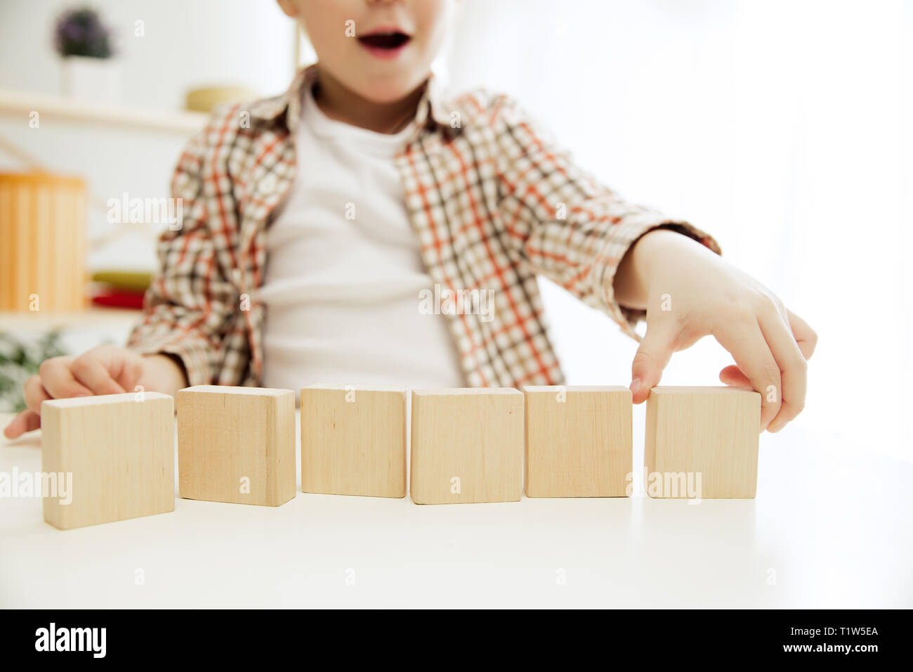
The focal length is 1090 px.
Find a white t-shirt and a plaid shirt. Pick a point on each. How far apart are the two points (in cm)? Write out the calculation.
White t-shirt: at (350, 271), depth ≈ 80.0 cm
Plaid shirt: at (452, 216), depth ≈ 81.4 cm
Difference in the image plane ≈ 8.6 cm
Depth difference = 81.4 - 80.0 = 1.4 cm
Straight-line distance = √(difference in the image plane² + depth difference²) = √(8.6² + 1.4²) = 8.7 cm
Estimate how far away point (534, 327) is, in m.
0.836
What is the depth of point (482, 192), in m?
0.826
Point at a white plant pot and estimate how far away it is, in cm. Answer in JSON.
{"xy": [91, 79], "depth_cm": 127.7}
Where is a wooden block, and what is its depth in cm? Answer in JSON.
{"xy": [109, 458], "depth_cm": 52.0}
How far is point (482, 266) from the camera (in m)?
0.825
